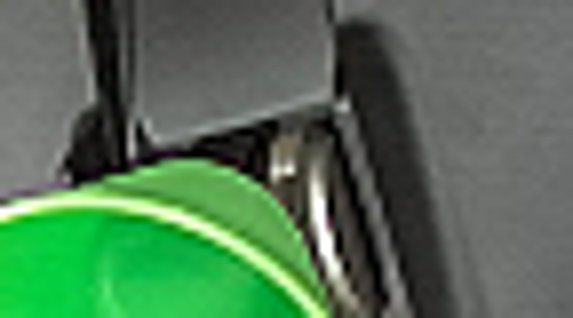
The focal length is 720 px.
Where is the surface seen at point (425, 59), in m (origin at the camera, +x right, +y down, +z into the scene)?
(0.080, -0.058, 0.423)

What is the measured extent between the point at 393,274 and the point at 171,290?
0.243m

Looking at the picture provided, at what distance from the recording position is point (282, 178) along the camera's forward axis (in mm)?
403

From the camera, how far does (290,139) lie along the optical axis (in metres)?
0.425

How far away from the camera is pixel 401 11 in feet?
1.400

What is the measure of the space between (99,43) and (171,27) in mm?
57

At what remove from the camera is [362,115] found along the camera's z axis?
431 millimetres

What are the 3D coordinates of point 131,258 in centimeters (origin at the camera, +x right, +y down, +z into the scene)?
(-4.1, 2.6, 18.8)

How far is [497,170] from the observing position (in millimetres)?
415

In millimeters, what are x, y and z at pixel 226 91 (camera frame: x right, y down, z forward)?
(-43, -48, 508)

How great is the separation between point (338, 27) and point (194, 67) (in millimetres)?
131

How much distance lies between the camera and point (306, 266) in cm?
14.9

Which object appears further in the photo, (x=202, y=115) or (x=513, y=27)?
(x=202, y=115)

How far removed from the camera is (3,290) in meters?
0.157

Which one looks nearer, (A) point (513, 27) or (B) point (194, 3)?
(A) point (513, 27)

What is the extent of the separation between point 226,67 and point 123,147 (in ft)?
0.335

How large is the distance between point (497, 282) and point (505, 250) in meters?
0.018

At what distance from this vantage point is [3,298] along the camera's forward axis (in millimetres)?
158

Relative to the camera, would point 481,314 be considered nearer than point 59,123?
Yes

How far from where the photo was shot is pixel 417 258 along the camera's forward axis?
427mm

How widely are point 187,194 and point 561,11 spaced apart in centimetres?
32.2
